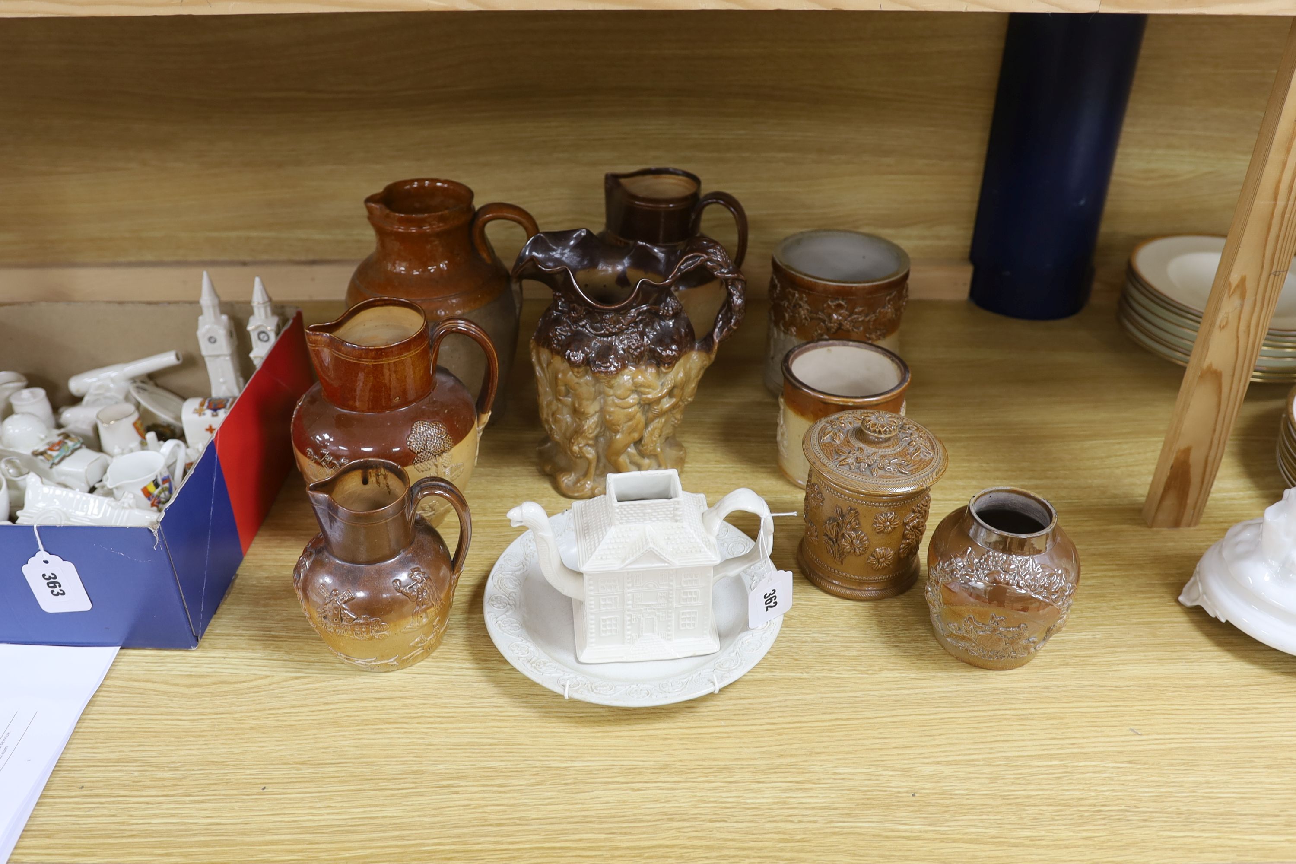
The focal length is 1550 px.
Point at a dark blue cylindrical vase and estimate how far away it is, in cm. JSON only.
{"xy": [1050, 161], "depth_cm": 160.8}
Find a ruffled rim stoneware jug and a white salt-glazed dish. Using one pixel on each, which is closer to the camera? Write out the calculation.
Ruffled rim stoneware jug: pixel (620, 350), depth ≈ 131.7 cm
White salt-glazed dish: pixel (614, 684), depth ≈ 118.6 cm
Compare the depths: 118.6 < 131.7
Answer: white salt-glazed dish
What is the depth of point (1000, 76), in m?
1.618
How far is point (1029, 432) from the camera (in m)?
1.512
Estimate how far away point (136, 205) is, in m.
1.649
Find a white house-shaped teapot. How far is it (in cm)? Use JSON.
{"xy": [643, 565], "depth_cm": 118.7}
